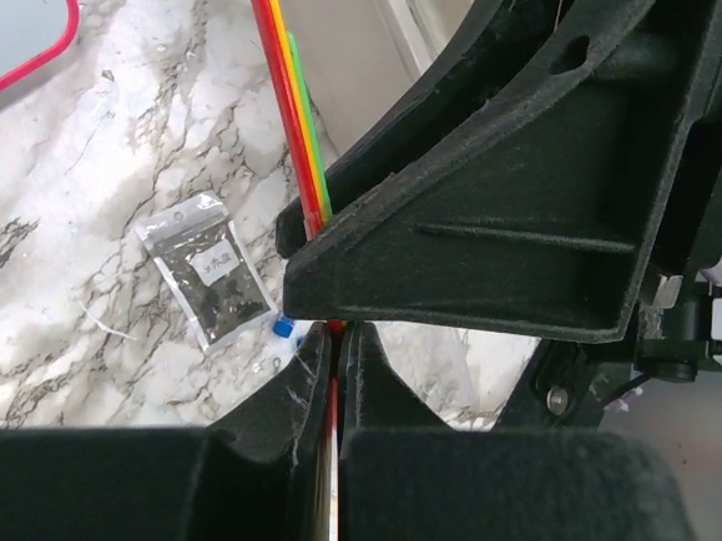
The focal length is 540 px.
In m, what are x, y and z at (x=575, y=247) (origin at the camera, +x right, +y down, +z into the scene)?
(0.049, -0.005, 0.121)

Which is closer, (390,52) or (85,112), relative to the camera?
(390,52)

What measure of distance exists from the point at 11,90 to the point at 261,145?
0.15 meters

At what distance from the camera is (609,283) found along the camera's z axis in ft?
0.41

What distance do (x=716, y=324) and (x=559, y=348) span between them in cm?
14.4

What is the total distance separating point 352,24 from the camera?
32.4 centimetres

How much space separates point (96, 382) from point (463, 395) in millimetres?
297

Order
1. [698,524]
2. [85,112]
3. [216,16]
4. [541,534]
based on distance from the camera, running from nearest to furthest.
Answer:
1. [541,534]
2. [85,112]
3. [216,16]
4. [698,524]

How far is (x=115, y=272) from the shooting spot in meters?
0.33

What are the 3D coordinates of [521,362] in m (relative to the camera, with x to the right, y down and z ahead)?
(0.157, 0.089, 0.523)

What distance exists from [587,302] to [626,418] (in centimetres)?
55.2

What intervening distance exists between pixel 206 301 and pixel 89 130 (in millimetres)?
127

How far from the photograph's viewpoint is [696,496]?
0.67 metres

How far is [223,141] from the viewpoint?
37.8cm

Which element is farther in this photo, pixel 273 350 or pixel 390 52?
pixel 273 350

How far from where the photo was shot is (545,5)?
13.3 cm

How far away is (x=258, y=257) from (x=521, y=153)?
0.952 ft

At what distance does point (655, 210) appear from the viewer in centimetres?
11.4

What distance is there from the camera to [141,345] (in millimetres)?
339

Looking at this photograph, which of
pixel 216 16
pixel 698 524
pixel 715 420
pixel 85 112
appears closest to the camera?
pixel 85 112

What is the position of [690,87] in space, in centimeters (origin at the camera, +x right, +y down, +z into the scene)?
(6.4, -3.6, 10.3)

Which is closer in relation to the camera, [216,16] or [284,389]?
[284,389]

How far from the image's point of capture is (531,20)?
5.29 inches
